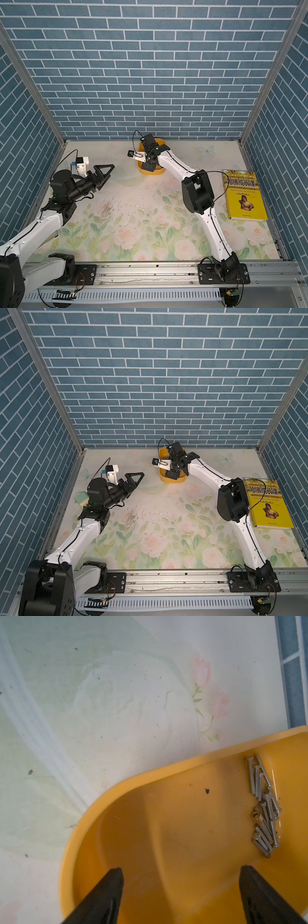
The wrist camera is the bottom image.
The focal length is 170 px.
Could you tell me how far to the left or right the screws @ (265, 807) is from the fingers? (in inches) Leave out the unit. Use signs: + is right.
4.4

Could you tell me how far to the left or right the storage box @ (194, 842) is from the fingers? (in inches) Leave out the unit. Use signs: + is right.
0.8

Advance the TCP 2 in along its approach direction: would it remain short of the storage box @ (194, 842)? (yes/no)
Yes.

